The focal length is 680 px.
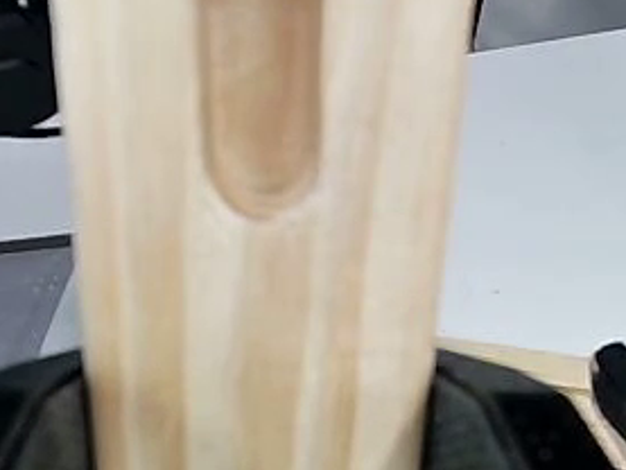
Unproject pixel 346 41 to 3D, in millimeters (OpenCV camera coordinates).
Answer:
(3, -20, 76)

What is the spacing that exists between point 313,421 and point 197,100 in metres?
0.039

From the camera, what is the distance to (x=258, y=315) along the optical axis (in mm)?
78

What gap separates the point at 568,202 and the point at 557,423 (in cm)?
47.0

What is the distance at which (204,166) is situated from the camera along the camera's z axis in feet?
0.251

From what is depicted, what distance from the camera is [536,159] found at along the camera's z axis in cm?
56.8

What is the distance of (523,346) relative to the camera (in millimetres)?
392

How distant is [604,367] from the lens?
0.612 feet

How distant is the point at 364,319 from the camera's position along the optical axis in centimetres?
7.9

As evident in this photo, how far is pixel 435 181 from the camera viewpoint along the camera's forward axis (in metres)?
0.078

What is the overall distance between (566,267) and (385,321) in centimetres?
39.8

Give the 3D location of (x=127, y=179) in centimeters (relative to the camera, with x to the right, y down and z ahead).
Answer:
(-2.1, -0.6, 7.6)

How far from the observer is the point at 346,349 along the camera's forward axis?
79mm

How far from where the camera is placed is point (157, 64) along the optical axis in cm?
7.5

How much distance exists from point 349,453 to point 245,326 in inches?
0.80

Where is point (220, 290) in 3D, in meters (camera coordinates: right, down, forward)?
(-0.011, 0.006, 0.078)
